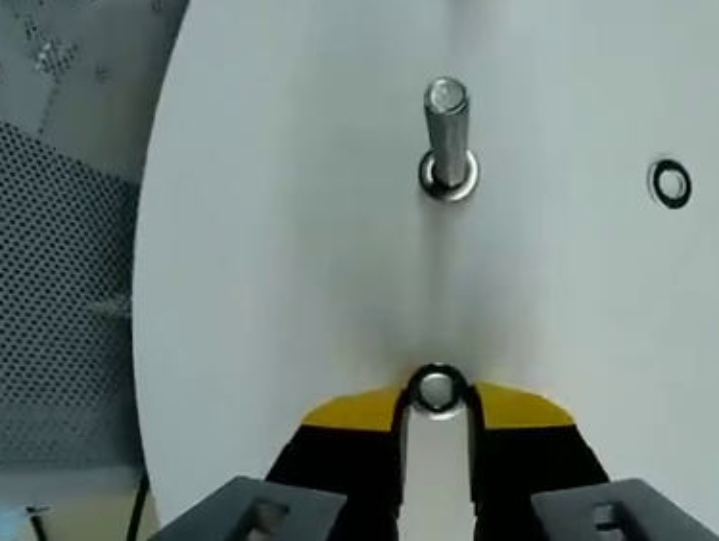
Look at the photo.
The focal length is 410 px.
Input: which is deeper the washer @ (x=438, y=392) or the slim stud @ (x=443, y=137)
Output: washer
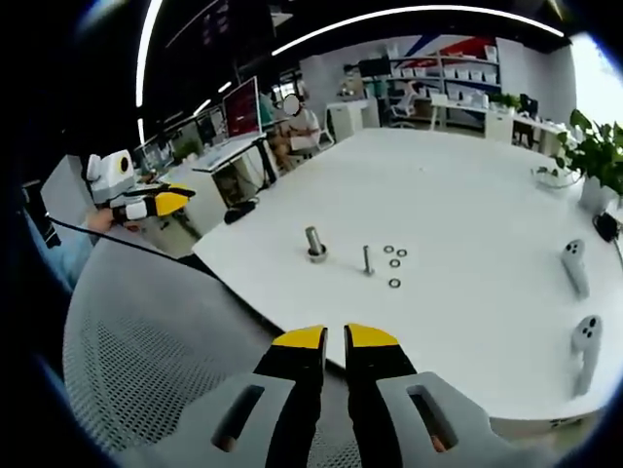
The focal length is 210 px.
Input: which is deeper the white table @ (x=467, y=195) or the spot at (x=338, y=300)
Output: white table @ (x=467, y=195)
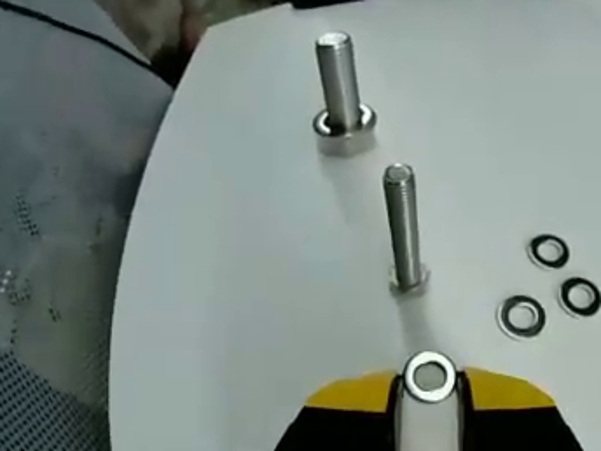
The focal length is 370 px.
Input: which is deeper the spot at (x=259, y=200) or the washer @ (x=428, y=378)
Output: spot at (x=259, y=200)
